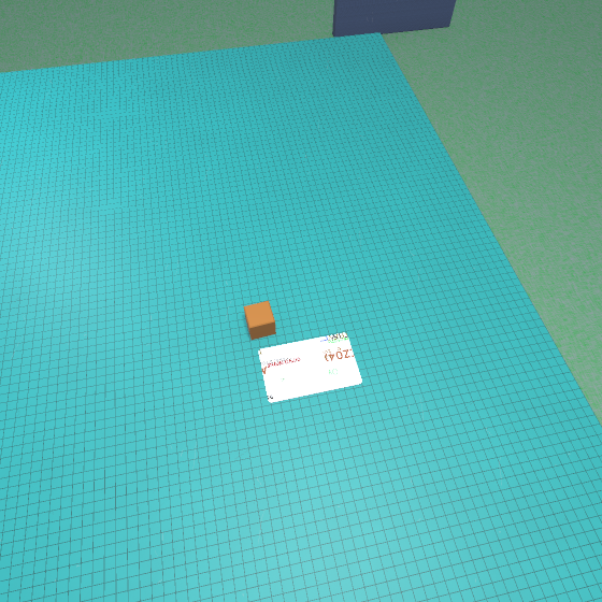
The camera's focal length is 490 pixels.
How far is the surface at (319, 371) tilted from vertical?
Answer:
90°
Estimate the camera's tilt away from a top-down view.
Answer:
33°
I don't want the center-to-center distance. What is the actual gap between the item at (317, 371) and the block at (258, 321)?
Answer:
1 cm
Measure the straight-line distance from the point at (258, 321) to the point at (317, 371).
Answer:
7 cm
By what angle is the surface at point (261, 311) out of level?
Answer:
0°
